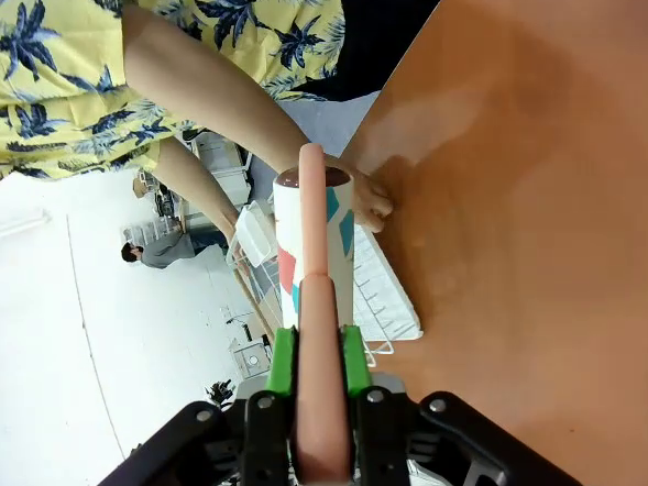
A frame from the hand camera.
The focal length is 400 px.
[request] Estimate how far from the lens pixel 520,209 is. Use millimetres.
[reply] 383 mm
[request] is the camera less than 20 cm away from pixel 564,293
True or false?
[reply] false
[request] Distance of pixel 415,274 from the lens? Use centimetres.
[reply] 58.8 cm
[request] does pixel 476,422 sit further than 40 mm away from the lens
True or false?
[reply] true
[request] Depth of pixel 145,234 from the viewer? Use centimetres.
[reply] 541.6 cm
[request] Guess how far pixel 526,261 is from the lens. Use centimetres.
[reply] 38.9 cm
